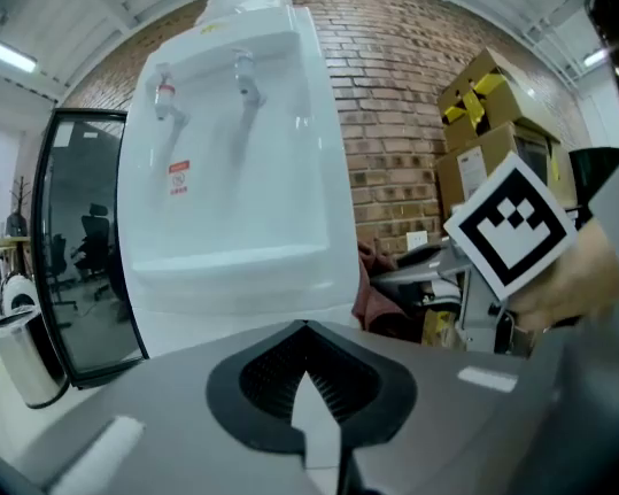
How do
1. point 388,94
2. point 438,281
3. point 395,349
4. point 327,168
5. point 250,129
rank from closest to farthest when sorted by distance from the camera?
point 395,349, point 438,281, point 327,168, point 250,129, point 388,94

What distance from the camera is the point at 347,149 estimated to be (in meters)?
0.547

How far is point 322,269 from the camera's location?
16.0 centimetres

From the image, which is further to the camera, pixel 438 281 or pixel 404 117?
pixel 404 117

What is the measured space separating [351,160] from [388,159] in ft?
0.454

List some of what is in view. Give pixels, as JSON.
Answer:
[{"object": "red tap", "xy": [167, 93]}, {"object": "white tap", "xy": [244, 68]}, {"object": "drip ledge", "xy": [229, 258]}]

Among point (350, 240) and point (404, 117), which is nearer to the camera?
point (350, 240)

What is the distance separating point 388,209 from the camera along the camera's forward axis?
569 millimetres

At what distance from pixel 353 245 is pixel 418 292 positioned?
0.073 m

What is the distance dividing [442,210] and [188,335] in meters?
0.798

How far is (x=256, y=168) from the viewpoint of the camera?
178mm

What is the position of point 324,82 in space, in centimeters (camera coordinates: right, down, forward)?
(1.8, -17.8, 14.1)

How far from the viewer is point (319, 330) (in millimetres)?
97

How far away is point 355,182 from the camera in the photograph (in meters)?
0.560

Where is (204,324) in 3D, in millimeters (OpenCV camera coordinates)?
(-112, 86, 164)

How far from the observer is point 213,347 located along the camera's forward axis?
0.235 ft

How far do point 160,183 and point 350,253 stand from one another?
0.255 metres

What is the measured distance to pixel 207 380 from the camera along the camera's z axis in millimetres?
48
